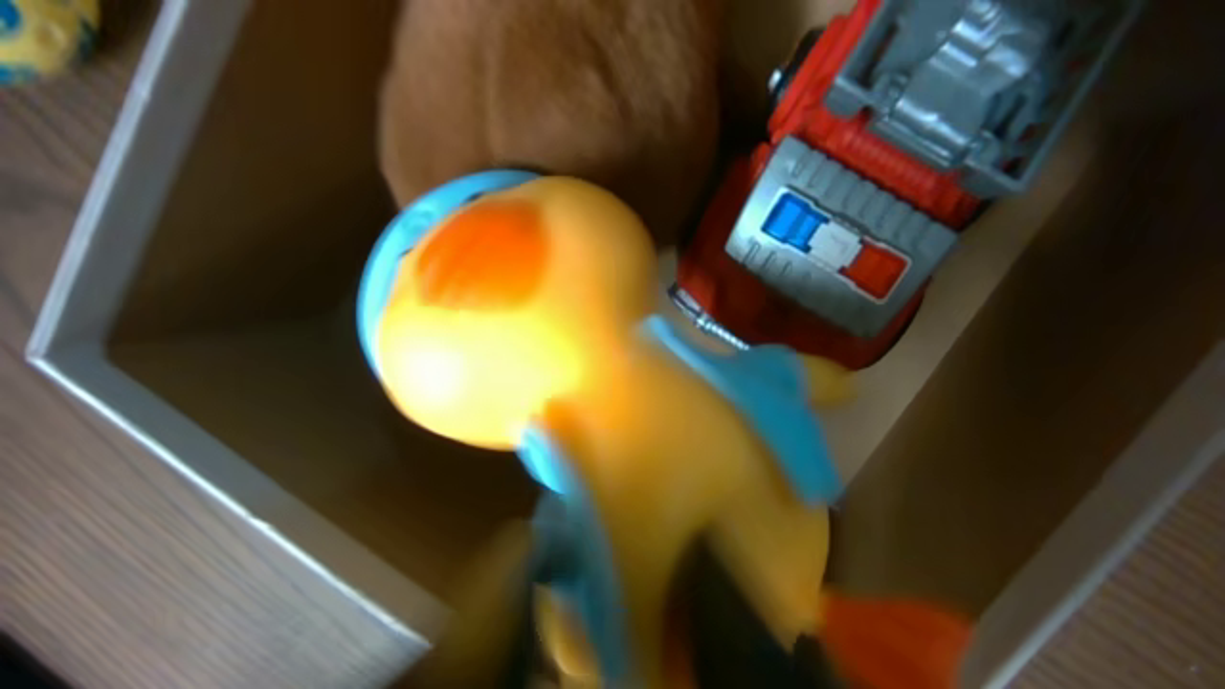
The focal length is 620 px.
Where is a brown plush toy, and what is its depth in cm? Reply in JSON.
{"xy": [559, 87], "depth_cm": 12.0}
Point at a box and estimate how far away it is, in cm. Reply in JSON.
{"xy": [1026, 431], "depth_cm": 12.6}
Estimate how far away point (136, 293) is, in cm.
13.5
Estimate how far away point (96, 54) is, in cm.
23.0
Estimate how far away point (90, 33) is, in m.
0.213
